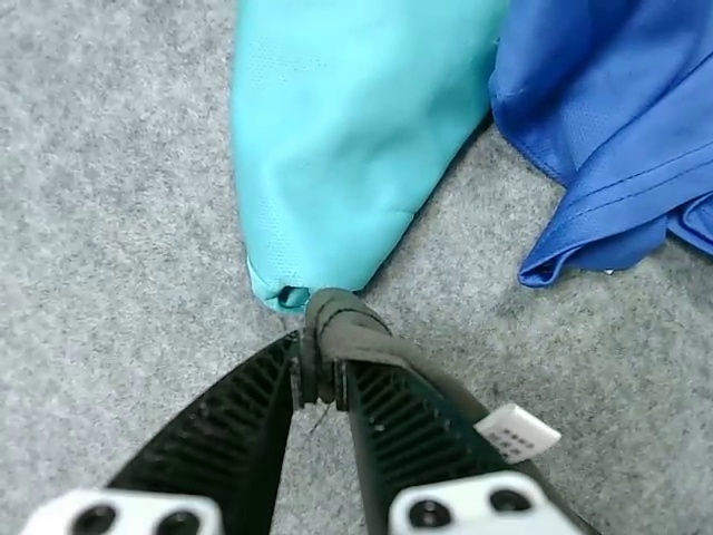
Distance of the teal shirt at x=357, y=144 from the lens?
A: 3.6 in B: 2.1 in C: 6.4 in D: 1.2 in
Answer:
C
I need to know: is the blue shirt at x=602, y=123 over 17 in from the camera?
A: No B: Yes
Answer:
A
Depth to the spot at pixel x=436, y=230, please.
A: 33.0 in B: 7.5 in C: 15.8 in
Answer:
B
